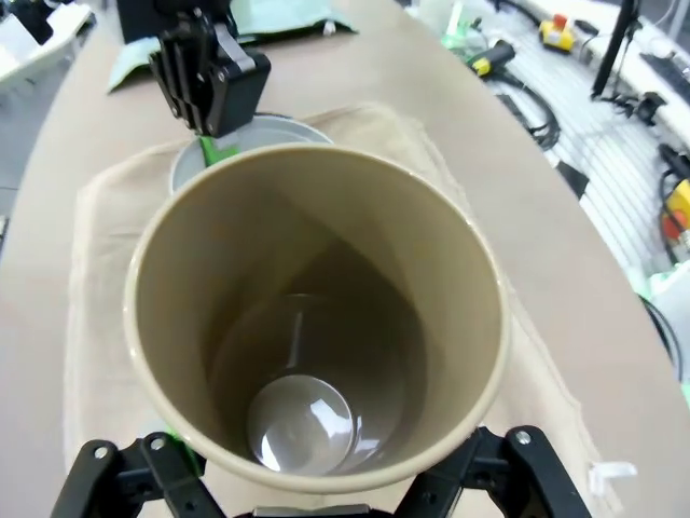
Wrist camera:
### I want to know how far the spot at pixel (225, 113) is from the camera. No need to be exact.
About 0.20 m.

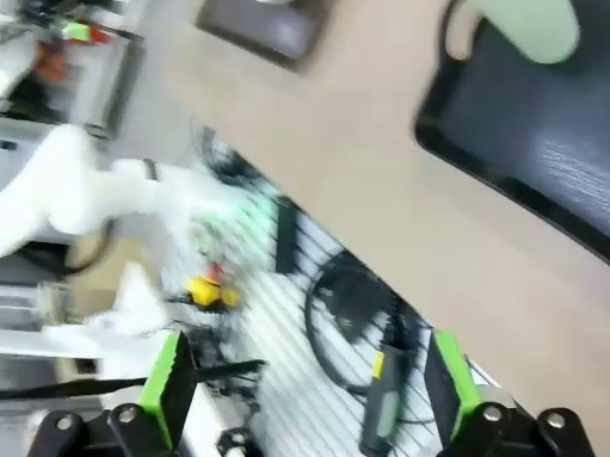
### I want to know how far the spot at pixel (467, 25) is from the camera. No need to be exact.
About 0.41 m.

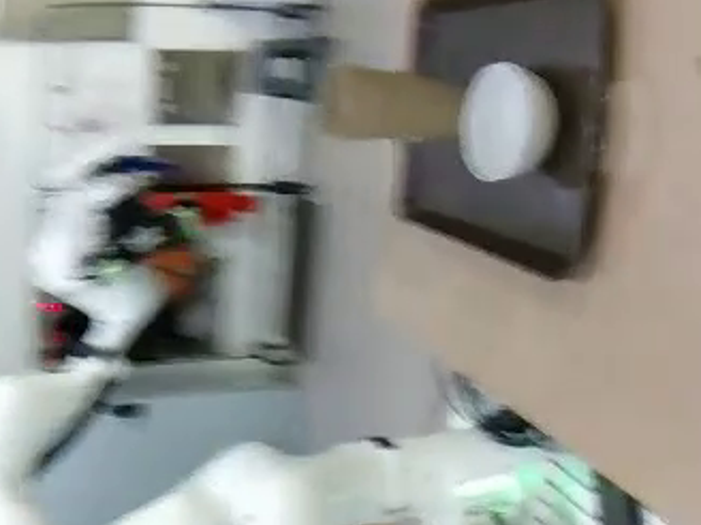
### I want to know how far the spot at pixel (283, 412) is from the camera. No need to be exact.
About 4.31 m.

